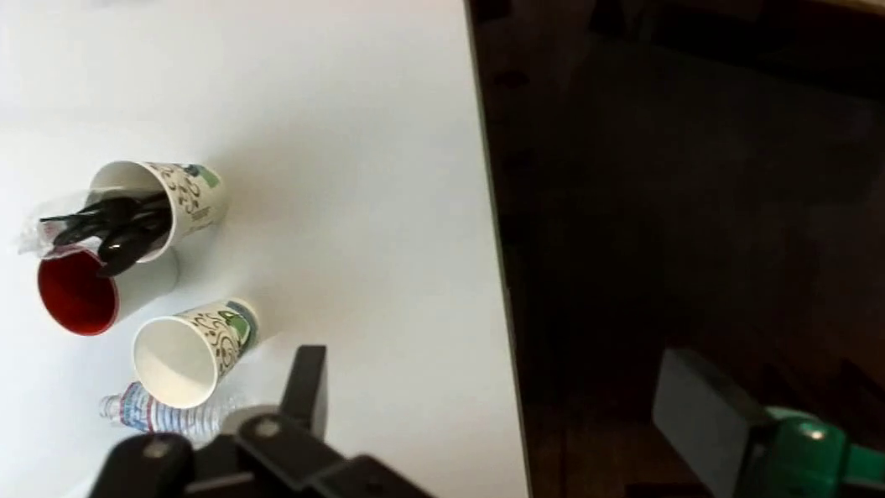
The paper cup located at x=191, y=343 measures 11.2 centimetres across.
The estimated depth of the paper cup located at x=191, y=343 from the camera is 58.1 centimetres.
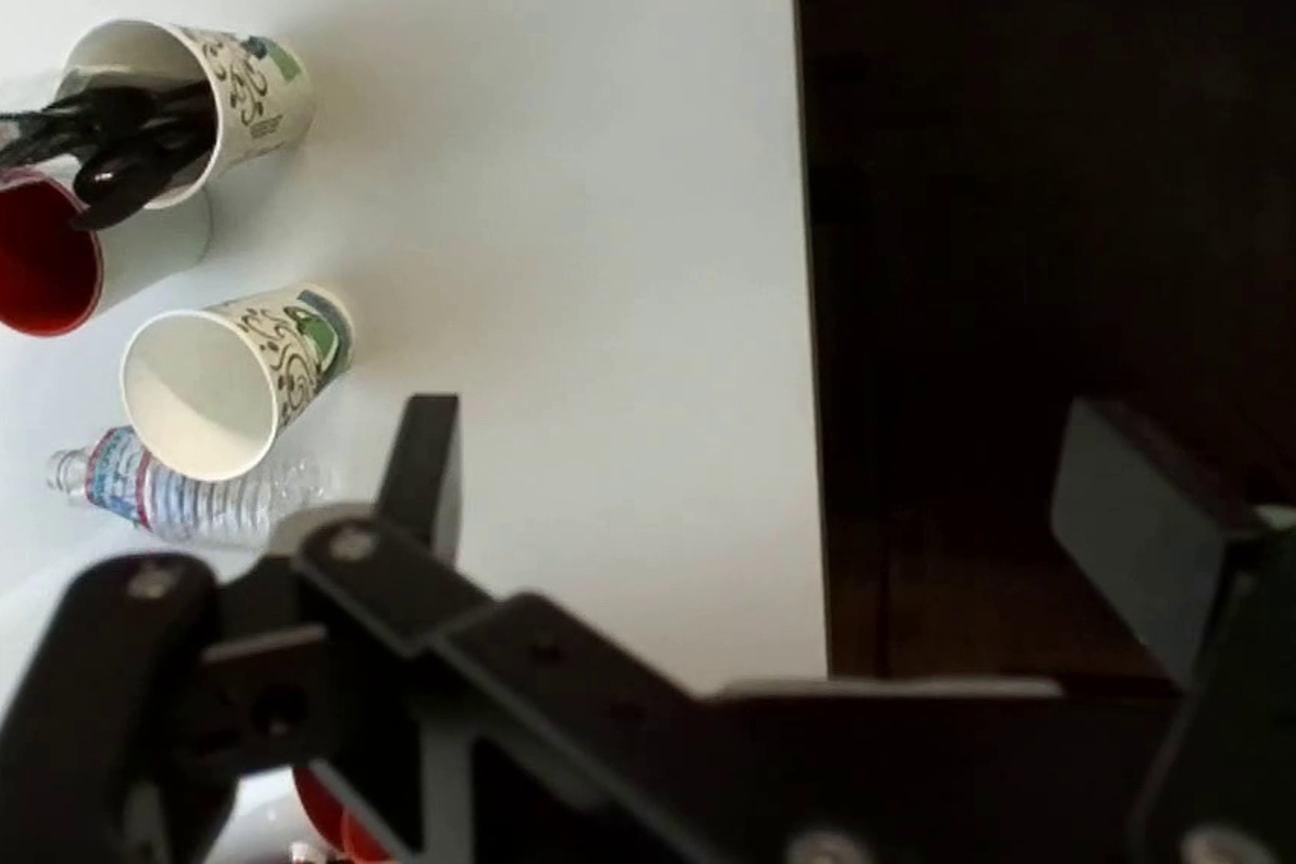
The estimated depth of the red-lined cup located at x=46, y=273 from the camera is 58.6 centimetres.
